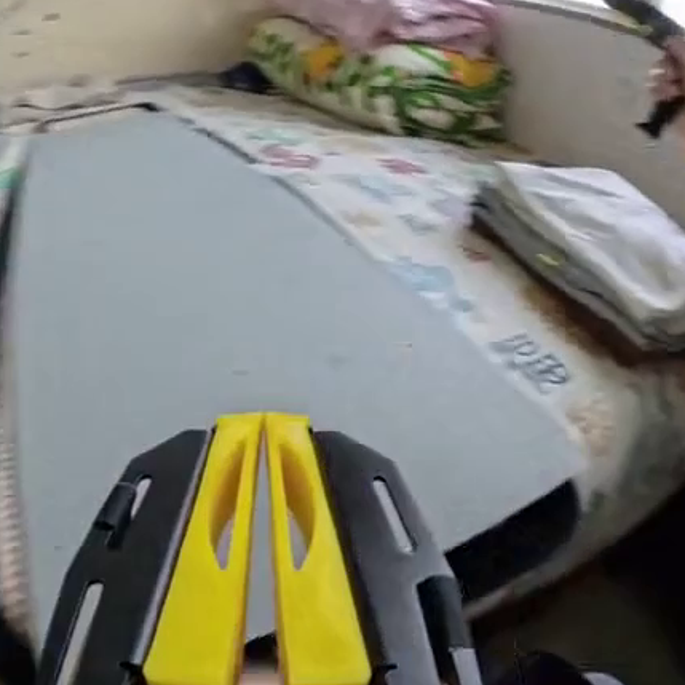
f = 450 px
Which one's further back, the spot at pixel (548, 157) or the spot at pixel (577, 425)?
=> The spot at pixel (548, 157).
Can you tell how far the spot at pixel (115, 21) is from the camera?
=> 6.7 ft.
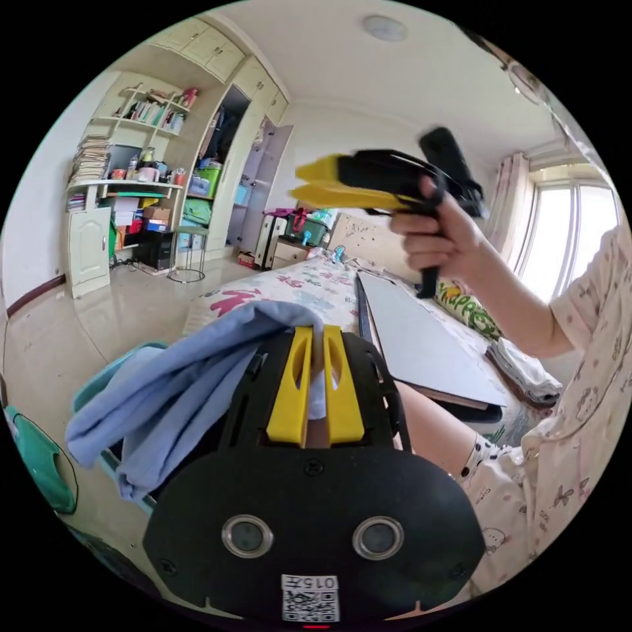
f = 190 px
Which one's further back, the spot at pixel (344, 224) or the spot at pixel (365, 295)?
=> The spot at pixel (344, 224).
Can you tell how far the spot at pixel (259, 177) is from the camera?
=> 9.4 ft.
